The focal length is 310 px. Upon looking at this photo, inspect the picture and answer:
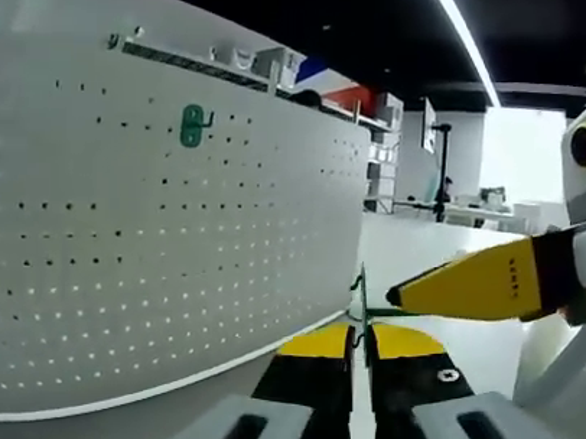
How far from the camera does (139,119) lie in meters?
0.258

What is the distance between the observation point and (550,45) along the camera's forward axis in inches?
88.97

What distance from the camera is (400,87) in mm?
4861

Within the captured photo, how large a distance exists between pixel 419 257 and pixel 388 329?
40.85 inches

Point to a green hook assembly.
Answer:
(363, 306)

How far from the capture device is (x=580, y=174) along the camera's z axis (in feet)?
0.366

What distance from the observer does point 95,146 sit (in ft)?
0.764

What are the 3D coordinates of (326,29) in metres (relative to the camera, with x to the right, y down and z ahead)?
(0.325, -2.288, 3.194)

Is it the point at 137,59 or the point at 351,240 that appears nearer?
the point at 137,59

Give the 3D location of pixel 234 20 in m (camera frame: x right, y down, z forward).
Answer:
(-0.766, -2.154, 2.871)

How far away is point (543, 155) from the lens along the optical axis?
3.885 m

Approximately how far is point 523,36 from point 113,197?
4061mm

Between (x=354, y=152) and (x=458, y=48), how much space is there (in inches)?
153.00

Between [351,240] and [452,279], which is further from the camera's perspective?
[351,240]

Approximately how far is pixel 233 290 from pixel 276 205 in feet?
0.422

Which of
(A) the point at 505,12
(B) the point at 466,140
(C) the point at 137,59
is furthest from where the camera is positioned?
(B) the point at 466,140

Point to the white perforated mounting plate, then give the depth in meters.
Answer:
[134, 233], 0.279 meters

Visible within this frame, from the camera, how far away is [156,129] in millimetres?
274

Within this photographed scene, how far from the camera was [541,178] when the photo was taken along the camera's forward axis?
12.868 ft
